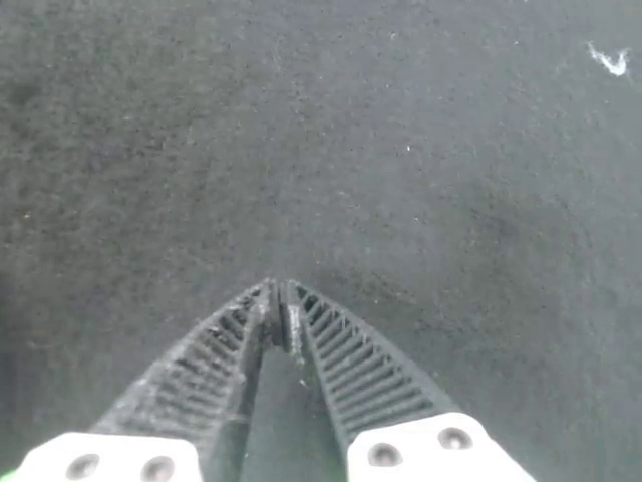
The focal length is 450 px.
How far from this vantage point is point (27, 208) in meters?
0.14

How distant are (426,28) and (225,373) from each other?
6.56 inches

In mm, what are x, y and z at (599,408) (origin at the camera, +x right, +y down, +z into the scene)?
(103, 63, 166)

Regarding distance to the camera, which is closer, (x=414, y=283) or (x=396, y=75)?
(x=414, y=283)

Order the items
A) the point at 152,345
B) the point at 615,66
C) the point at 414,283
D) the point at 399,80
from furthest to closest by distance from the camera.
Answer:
the point at 615,66
the point at 399,80
the point at 414,283
the point at 152,345

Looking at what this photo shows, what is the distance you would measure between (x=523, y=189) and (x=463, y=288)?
0.05 m

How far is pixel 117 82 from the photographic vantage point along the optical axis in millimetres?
160

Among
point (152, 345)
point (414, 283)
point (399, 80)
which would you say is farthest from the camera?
point (399, 80)

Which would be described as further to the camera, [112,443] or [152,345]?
[152,345]

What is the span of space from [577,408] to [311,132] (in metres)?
0.14

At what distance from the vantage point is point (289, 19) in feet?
0.59

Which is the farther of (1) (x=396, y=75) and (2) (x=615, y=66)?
(2) (x=615, y=66)

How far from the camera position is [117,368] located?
0.449 feet

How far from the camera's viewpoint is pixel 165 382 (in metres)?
0.09

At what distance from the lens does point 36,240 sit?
141 mm

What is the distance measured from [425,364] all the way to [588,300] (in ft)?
0.24

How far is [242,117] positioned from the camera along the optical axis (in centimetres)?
16.6

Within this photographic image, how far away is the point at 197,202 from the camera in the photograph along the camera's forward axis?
15.5cm

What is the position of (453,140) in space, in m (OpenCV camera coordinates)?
(0.055, -0.038, 0.183)

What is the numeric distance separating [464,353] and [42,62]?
17.7cm

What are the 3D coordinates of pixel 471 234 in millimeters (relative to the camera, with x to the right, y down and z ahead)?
(60, 0, 173)

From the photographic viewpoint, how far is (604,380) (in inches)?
6.67
